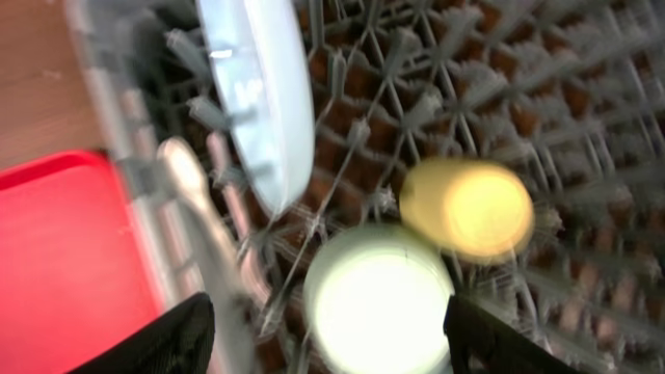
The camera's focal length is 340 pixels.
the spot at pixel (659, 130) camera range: 31.3 centimetres
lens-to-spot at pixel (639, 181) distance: 31.2 centimetres
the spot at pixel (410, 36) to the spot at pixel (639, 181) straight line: 25.3 centimetres
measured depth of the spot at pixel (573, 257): 31.1 centimetres
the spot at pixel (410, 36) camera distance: 30.6 centimetres
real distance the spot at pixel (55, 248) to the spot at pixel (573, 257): 49.2 centimetres
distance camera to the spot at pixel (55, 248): 32.2 centimetres
